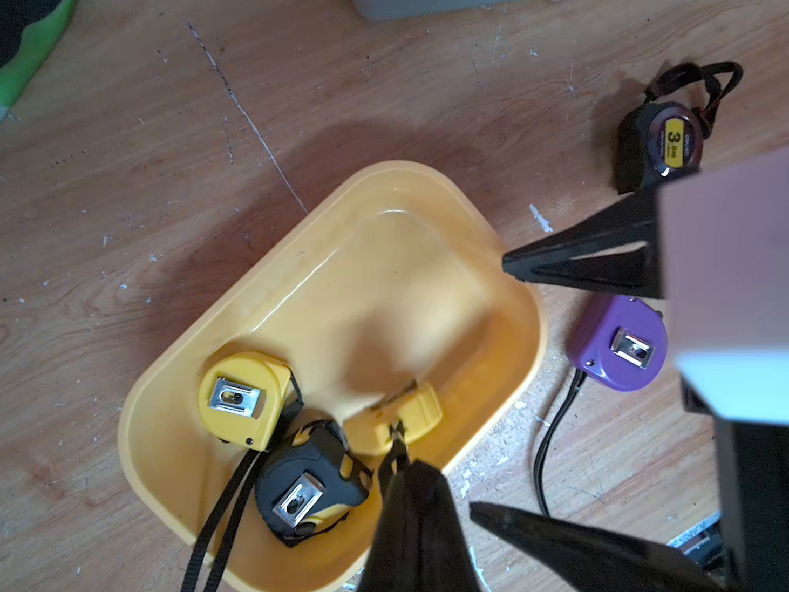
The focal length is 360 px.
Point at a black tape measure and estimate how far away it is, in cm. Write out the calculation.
Position in the image: (663, 133)
Opposite edges: (636, 108), (703, 140)
Size in the image = √((703 − 636)² + (140 − 108)²) = 74 px
Real size ≈ 5.7 cm
Depth = focal length × real size ÷ size in the image = 360 × 5.7 ÷ 74 = 27.7 cm
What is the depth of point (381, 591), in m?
0.06
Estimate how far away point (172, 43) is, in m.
0.26
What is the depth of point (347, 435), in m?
0.27
